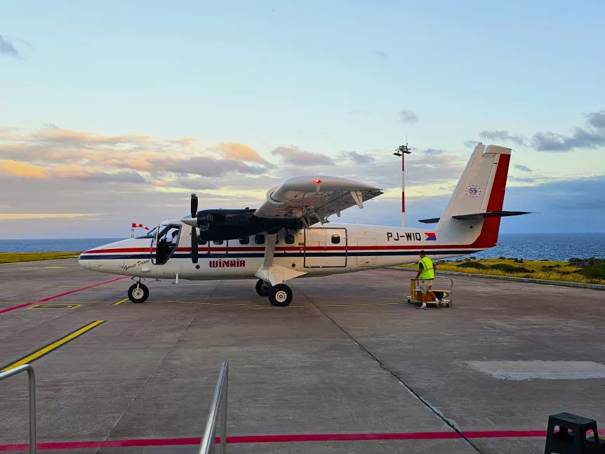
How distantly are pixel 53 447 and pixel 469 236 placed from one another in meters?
15.0

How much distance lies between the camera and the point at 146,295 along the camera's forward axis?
51.2 feet

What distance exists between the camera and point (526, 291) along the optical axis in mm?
18519

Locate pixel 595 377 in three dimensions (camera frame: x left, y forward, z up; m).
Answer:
(-4.30, 6.90, -2.21)

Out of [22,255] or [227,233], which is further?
[22,255]

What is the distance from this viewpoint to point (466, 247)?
16.8 m

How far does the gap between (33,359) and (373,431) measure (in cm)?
625

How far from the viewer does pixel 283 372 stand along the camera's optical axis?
718 centimetres

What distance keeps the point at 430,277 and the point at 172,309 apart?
25.8ft

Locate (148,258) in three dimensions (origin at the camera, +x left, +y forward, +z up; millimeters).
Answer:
(4995, 15227, -1027)

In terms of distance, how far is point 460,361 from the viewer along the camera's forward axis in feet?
26.0

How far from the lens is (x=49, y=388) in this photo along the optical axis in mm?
6497

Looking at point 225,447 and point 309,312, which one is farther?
point 309,312

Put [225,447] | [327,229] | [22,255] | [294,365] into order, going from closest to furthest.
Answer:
1. [225,447]
2. [294,365]
3. [327,229]
4. [22,255]

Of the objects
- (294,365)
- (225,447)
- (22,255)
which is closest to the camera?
(225,447)

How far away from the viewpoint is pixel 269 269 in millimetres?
15476

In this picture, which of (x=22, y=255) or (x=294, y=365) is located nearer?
(x=294, y=365)

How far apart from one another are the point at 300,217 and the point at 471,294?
7760 millimetres

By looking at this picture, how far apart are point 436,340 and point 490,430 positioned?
4701 mm

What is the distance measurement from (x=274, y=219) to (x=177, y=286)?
30.3ft

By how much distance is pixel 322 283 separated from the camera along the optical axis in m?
23.4

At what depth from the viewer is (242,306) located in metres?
14.8

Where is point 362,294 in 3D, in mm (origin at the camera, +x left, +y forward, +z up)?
(-2299, 18021, -2586)
